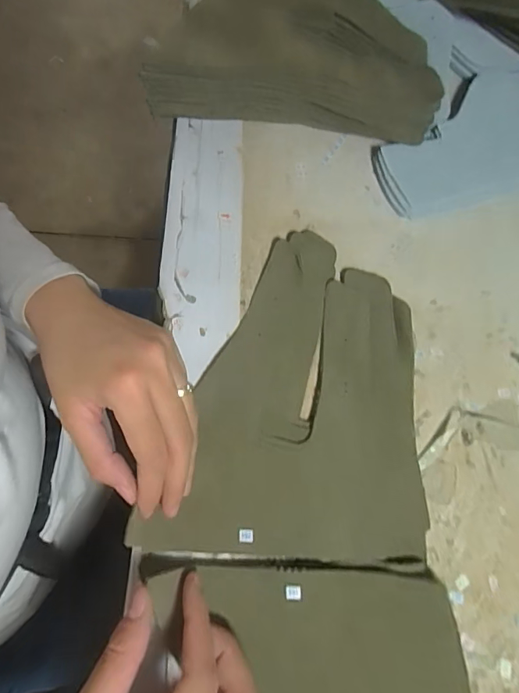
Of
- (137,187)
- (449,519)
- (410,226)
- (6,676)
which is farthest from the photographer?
(137,187)

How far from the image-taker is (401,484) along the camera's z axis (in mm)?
304

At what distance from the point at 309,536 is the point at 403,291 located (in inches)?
6.65

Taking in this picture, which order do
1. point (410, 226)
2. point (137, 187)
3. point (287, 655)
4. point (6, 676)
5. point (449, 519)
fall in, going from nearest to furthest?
point (287, 655) → point (449, 519) → point (410, 226) → point (6, 676) → point (137, 187)

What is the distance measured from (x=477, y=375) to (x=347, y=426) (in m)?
0.096

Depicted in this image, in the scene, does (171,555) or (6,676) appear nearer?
(171,555)

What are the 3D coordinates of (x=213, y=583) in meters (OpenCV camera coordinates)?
(-0.030, 0.120, 0.277)

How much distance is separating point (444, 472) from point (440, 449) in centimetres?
1.3

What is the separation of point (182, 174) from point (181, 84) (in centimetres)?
6.9

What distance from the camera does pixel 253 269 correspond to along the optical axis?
319mm

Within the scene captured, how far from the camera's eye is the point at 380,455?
30.3 centimetres

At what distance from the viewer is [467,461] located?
32.0 centimetres

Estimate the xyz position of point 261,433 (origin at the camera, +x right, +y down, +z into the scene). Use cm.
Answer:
(-0.3, 4.6, 29.8)

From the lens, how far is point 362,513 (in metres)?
0.295

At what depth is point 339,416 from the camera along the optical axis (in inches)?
12.00

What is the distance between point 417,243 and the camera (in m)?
0.343

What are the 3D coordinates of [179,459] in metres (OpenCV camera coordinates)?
(-0.046, 0.054, 0.252)

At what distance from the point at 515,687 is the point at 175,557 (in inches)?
7.24

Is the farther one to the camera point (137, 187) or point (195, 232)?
point (137, 187)

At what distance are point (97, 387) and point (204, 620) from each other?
123 mm

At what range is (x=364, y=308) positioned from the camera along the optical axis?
32.0 centimetres

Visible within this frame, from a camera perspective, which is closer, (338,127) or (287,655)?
(287,655)

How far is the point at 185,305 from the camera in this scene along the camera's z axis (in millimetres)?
305
